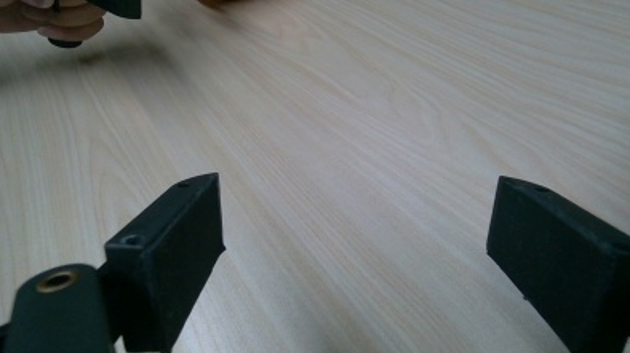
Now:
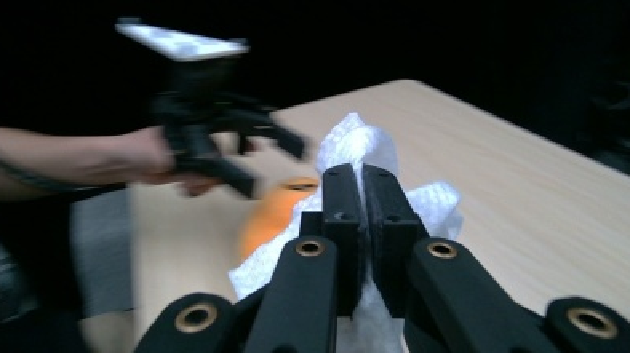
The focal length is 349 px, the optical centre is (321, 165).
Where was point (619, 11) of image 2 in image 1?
out of view
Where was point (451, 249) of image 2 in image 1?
on the gripper
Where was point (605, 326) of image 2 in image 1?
on the gripper
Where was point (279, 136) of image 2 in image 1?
out of view
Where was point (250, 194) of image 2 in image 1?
moved
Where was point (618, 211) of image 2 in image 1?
out of view
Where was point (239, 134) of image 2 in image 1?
out of view
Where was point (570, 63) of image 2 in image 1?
out of view
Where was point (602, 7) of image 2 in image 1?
out of view
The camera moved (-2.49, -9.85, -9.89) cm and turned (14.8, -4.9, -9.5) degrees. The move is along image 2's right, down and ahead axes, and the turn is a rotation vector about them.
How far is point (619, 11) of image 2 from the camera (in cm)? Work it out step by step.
Same point in image 1: out of view, so can't triangulate
Estimated depth ≈ 125.0 cm
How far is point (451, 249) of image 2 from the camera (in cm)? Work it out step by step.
Same point in image 1: it moves with the camera, so can't triangulate
Estimated depth ≈ 6.8 cm
